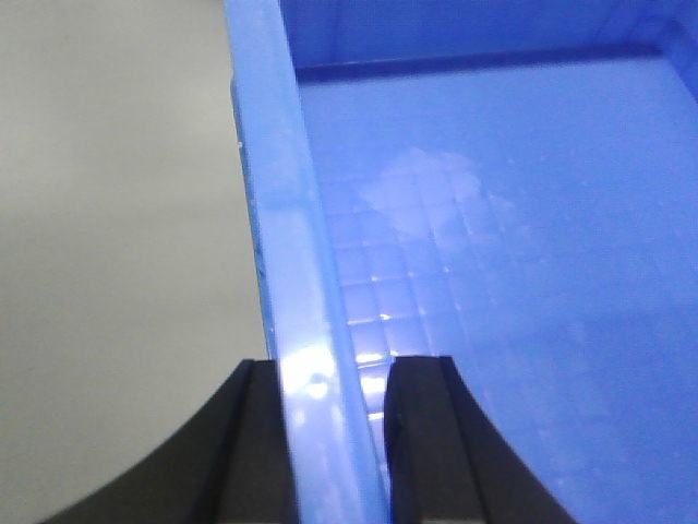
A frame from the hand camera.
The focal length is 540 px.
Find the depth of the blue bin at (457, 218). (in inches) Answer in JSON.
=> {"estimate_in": 12.0}
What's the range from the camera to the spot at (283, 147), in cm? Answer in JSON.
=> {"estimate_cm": 14.2}
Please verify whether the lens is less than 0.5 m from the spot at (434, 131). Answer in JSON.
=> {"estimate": true}
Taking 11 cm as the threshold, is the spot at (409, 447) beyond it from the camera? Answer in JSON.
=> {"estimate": false}
